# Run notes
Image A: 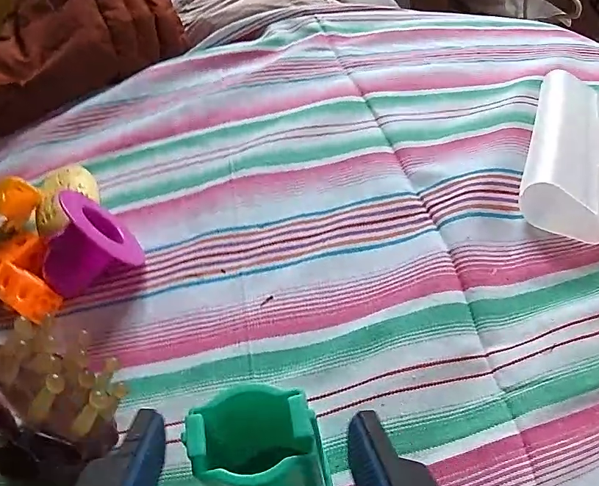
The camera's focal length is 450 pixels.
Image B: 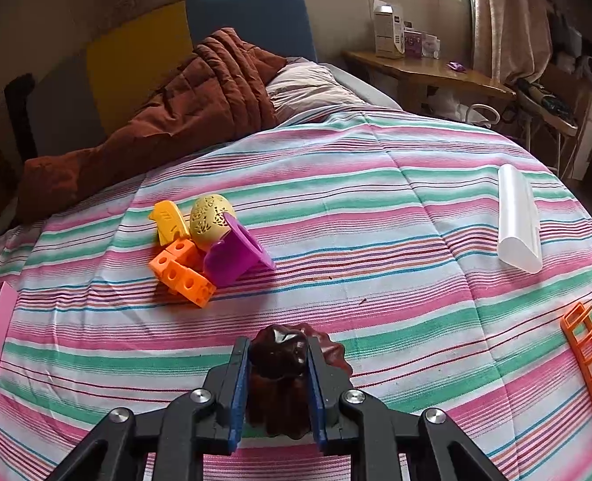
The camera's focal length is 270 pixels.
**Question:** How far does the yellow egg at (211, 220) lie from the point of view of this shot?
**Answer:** 22.0 centimeters

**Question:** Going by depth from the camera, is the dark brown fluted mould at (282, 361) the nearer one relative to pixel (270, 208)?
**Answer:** yes

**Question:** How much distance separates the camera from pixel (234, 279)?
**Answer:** 19.5 centimeters

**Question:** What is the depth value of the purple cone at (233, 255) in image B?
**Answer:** 18.4 centimeters

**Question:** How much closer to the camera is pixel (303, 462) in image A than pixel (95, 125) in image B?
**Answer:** 60.1 centimeters

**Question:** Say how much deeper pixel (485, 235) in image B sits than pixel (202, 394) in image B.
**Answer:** 14.3 centimeters

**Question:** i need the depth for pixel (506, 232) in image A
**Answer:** 21.5 centimeters

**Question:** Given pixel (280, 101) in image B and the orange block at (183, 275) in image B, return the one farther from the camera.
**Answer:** pixel (280, 101) in image B

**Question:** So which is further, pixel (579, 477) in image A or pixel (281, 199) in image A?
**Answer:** pixel (281, 199) in image A

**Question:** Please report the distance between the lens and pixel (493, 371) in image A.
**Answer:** 16.5 centimeters

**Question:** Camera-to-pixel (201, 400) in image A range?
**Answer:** 17.2 centimeters

